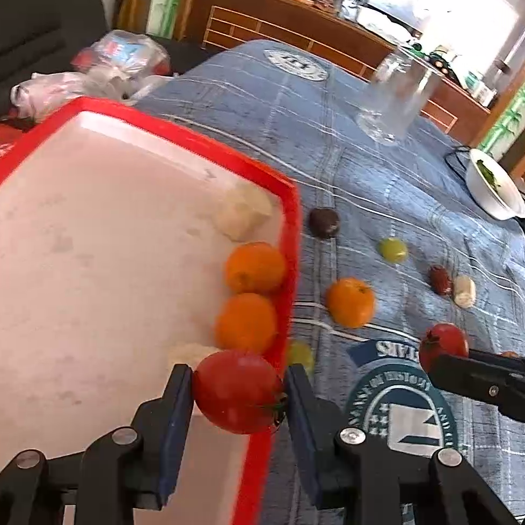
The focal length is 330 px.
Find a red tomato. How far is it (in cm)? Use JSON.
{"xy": [237, 390], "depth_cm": 10.3}
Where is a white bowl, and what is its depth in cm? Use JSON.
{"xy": [502, 203], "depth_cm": 39.3}
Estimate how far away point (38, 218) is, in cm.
18.1
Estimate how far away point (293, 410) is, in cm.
9.8
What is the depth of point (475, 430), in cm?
21.3
